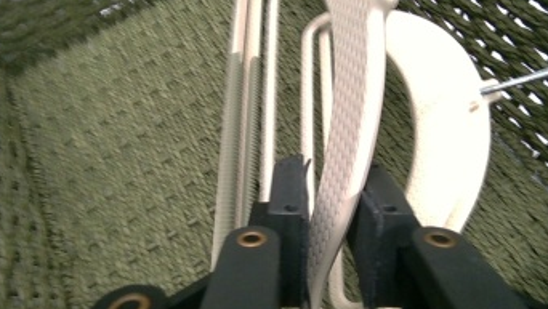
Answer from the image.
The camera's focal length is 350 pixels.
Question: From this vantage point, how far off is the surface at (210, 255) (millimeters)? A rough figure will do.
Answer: About 190 mm.

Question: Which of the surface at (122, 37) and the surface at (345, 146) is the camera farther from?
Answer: The surface at (122, 37).

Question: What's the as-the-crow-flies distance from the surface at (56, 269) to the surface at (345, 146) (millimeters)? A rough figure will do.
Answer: About 192 mm.

